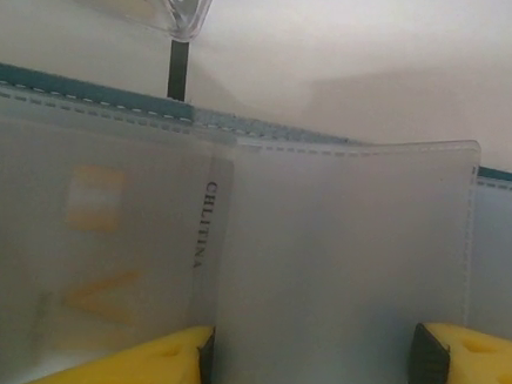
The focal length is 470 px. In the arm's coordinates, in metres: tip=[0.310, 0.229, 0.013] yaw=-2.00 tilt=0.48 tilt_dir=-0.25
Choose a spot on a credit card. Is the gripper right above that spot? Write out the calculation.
Credit card: at (89, 244)
Spot straight below the gripper: (322, 349)
Offset right in the image ≈ -0.044 m
Offset up in the image ≈ 0.023 m
Image right, in the arm's axes = (cos(yaw), sin(yaw)) = (cos(-2.00), sin(-2.00)) = (-0.416, -0.909)
Image up, in the arm's axes = (-sin(yaw), cos(yaw)) = (0.909, -0.416)
Move = offset right × image right + offset up × image up = -0.044 × (-0.416, -0.909) + 0.023 × (0.909, -0.416) = (0.039, 0.030) m
New position = tip + move = (0.310, 0.229) + (0.039, 0.030) = (0.349, 0.259) m
Distance to move = √(0.039² + 0.030²) = 0.049 m
Lined up (within 0.02 m)? 0.049 ≥ 0.02, so no
